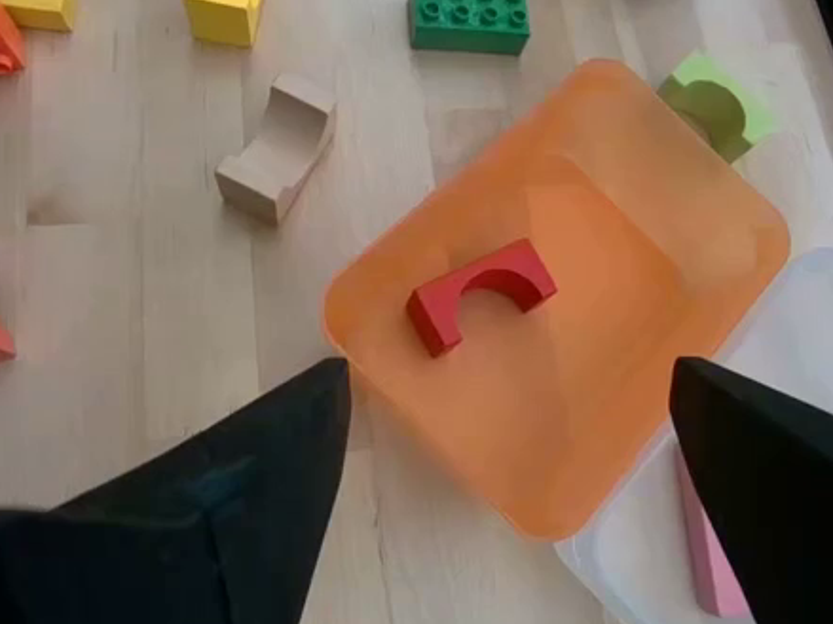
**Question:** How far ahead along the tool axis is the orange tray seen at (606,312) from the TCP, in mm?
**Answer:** 201

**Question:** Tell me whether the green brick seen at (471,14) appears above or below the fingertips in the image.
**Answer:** above

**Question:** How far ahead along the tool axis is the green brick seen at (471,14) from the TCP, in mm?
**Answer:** 265

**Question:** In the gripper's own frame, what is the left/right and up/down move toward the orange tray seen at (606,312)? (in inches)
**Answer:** right 2.7, then down 2.7

